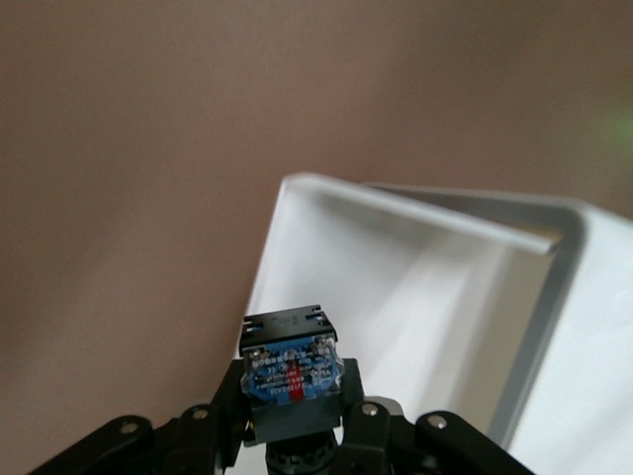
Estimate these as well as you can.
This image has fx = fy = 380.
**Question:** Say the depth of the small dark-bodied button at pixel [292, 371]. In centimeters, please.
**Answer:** 12.9 centimeters

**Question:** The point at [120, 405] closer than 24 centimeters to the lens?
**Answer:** no

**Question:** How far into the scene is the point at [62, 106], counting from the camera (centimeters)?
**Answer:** 33.8 centimeters

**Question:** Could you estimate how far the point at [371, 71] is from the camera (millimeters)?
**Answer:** 391 millimeters

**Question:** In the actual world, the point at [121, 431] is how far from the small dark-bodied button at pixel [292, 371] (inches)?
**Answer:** 2.1 inches

